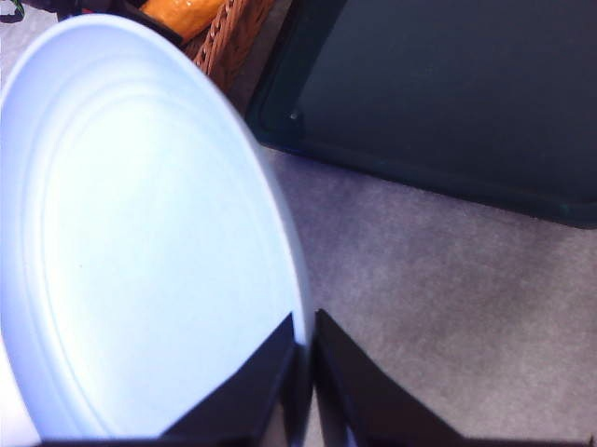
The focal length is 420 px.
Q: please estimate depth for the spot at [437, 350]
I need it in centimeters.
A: It's roughly 24.2 centimeters from the lens.
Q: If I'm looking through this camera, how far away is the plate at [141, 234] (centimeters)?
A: I'd say 17.0 centimeters.
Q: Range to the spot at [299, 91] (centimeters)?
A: The depth is 33.1 centimeters.
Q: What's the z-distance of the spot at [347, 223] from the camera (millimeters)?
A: 286 millimeters from the camera.
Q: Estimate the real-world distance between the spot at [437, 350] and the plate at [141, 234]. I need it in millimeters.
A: I'd say 173 millimeters.
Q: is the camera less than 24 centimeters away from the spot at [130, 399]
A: yes
